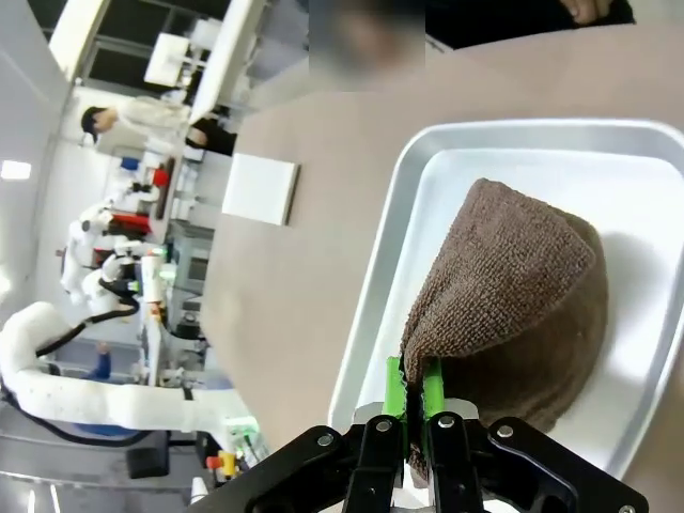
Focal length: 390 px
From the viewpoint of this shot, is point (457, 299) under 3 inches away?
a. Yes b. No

b

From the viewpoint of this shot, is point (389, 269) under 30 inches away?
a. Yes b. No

a

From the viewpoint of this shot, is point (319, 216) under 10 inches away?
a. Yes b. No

b

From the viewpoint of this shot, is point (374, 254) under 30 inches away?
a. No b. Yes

b

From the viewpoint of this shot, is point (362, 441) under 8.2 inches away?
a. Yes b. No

a

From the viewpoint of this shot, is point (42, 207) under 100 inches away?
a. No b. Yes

a

